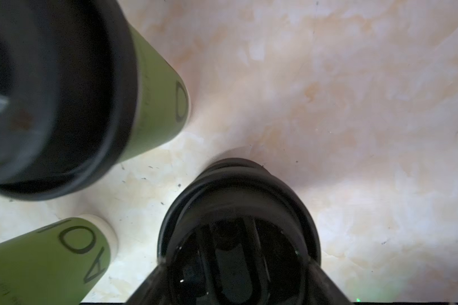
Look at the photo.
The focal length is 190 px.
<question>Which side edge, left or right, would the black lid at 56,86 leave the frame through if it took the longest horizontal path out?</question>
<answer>right</answer>
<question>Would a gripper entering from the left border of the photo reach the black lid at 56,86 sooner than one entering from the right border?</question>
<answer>yes</answer>
